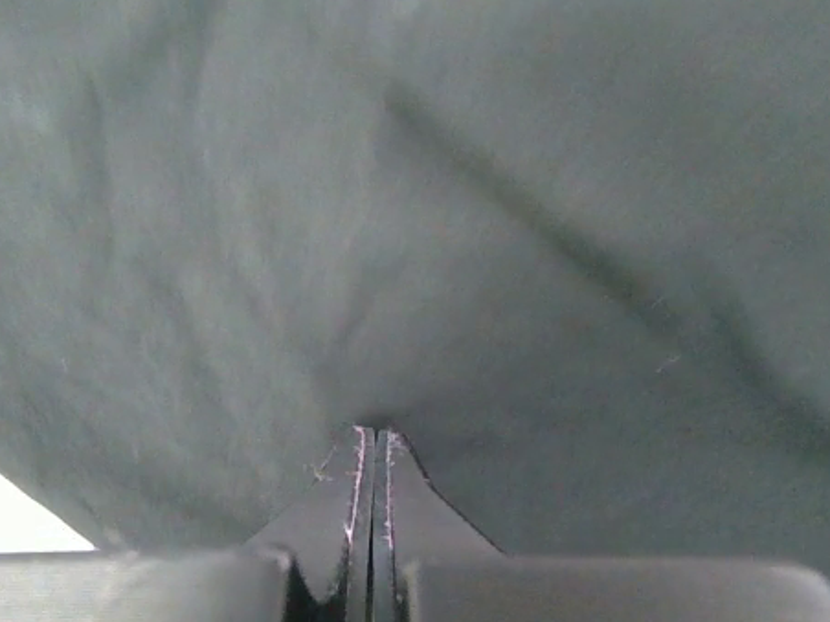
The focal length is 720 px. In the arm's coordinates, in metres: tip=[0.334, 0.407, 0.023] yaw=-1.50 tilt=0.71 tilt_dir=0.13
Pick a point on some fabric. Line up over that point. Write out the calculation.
Fabric: at (594, 204)
Spot straight below the gripper: (377, 444)
Error right in the picture: about 0.042 m
Error up in the picture: about 0.050 m
Picture right, in the arm's axes = (cos(yaw), sin(yaw)) = (cos(-1.50), sin(-1.50)) = (0.071, -0.997)
Picture up, in the arm's axes = (-sin(yaw), cos(yaw)) = (0.997, 0.071)
Move = error right * picture right + error up * picture up = 0.042 * (0.071, -0.997) + 0.050 * (0.997, 0.071) = (0.053, -0.038) m
New position = tip + move = (0.334, 0.407) + (0.053, -0.038) = (0.387, 0.369) m
Distance to move = sqrt(0.053^2 + (-0.038)^2) = 0.065 m
Already lined up (within 0.02 m)? 0.065 >= 0.02, so no
